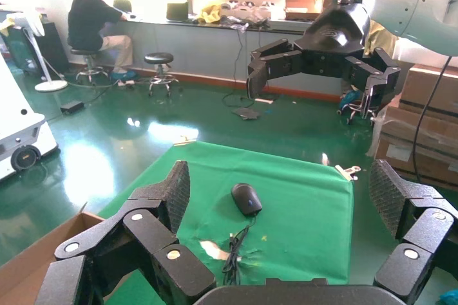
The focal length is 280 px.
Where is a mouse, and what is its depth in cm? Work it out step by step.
Location: (247, 198)
Endpoints: (238, 183), (254, 215)
Span in the image = √((254 - 238)² + (215 - 183)²) = 36 px
Real span ≈ 9.5 cm
Depth = focal length · real span / span in the image = 280 · 9.5 / 36 = 73.9 cm
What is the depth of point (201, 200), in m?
0.721
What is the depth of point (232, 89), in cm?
367.0
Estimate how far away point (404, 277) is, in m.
0.076
